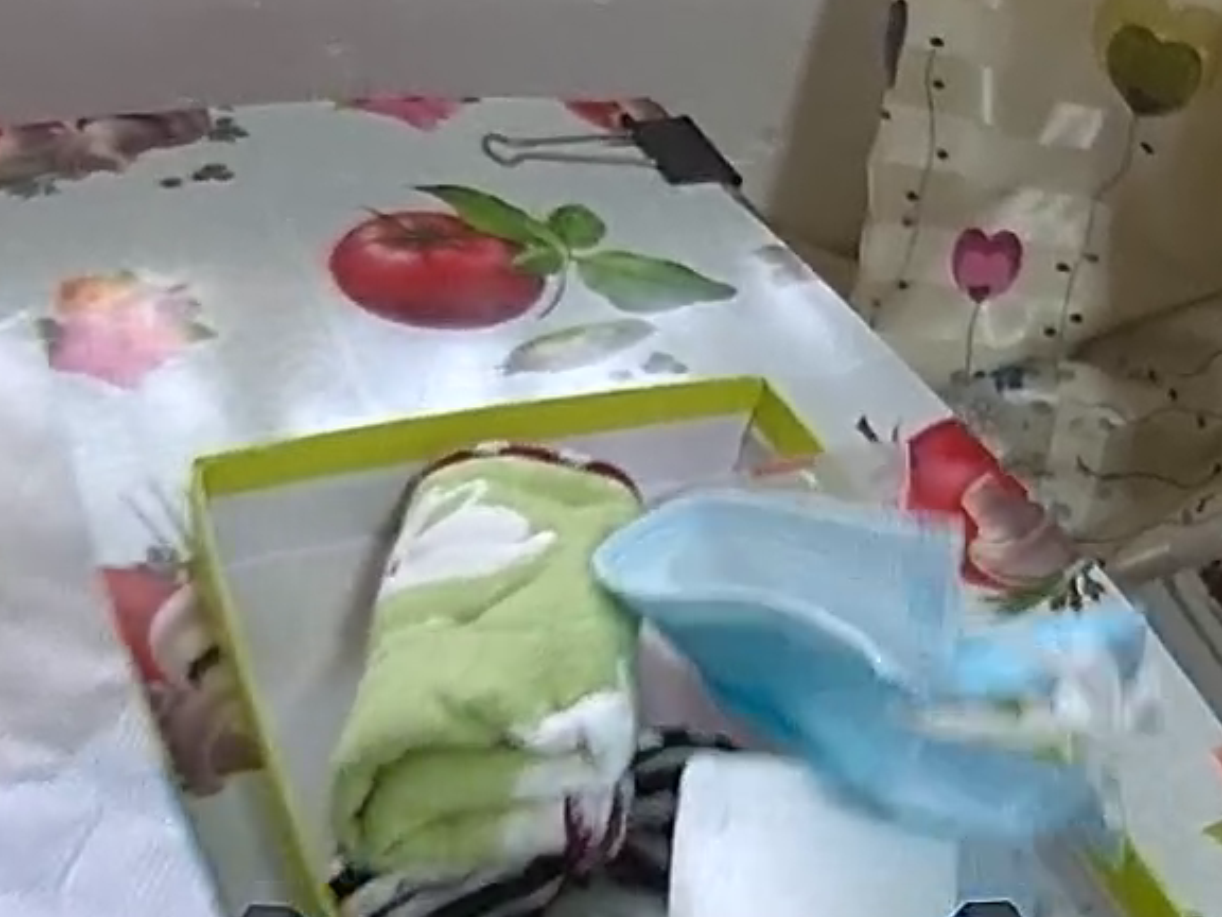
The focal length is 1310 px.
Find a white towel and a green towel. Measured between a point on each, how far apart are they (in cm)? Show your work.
White towel: pixel (809, 909), depth ≈ 18.5 cm
Green towel: pixel (491, 718), depth ≈ 20.3 cm
Gap in the image plane ≈ 5.4 cm
Depth gap = 20.3 − 18.5 = 1.8 cm
Distance = √(gap in the image plane² + depth gap²) = √(5.4² + 1.8²) = 5.7 cm
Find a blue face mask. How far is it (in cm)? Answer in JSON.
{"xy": [832, 631], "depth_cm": 18.9}
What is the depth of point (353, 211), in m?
0.410
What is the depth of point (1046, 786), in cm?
18.8
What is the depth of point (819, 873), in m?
0.189
